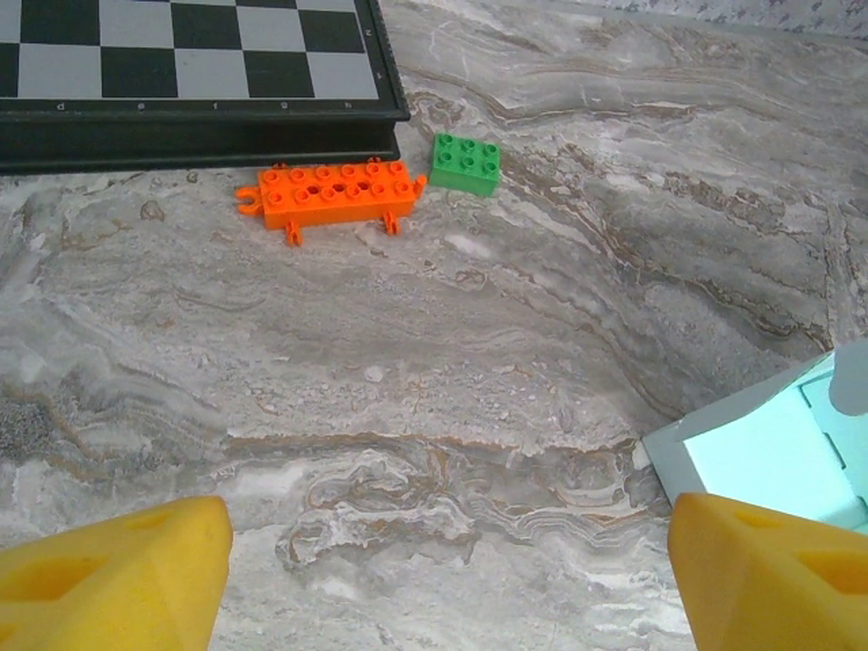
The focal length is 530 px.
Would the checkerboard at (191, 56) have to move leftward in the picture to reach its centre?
No
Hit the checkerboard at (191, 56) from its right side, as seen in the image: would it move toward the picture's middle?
No
